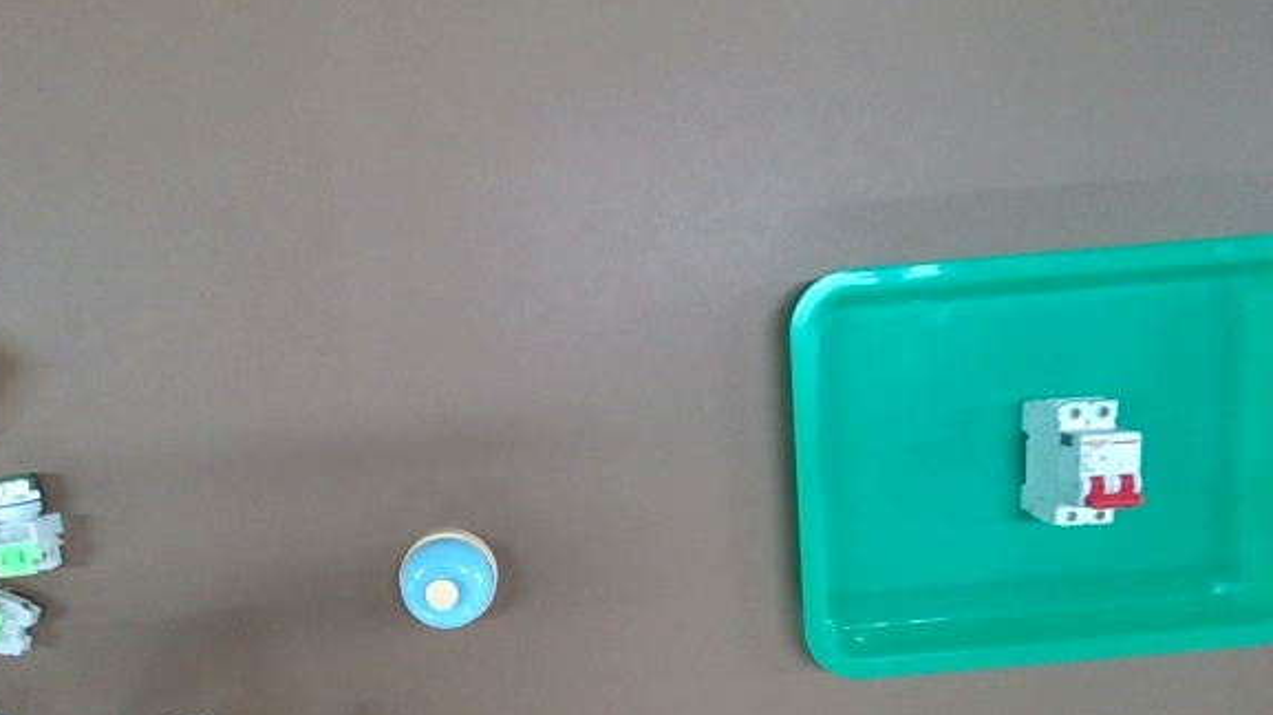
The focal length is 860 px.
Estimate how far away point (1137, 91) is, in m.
0.529
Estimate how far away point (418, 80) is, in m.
0.526
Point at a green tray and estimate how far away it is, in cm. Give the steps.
Location: (932, 574)
Edge pixels: (1023, 257), (1056, 661)
Size in the image = √((1056 − 1023)² + (661 − 257)²) = 405 px
Real size ≈ 26.6 cm
Distance = focal length × real size / size in the image = 860 × 26.6 / 405 = 56.5 cm
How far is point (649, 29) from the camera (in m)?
0.523
